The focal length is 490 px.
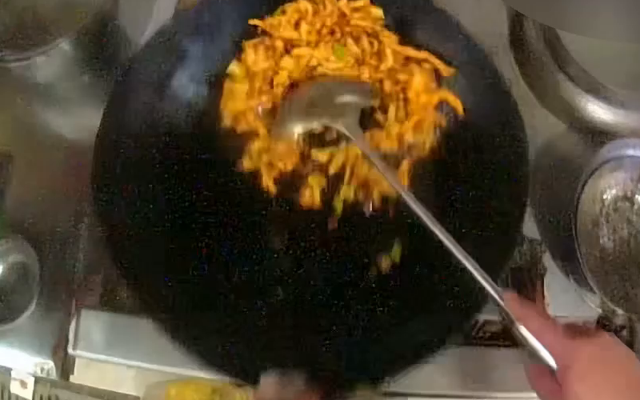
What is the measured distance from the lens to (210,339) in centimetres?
64.7

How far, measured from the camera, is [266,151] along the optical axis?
0.640m

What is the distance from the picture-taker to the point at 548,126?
803 millimetres

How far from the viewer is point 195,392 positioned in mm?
1259

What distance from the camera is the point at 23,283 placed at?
655mm

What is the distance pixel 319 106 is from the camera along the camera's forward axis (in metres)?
0.549

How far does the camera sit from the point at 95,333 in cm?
66.3
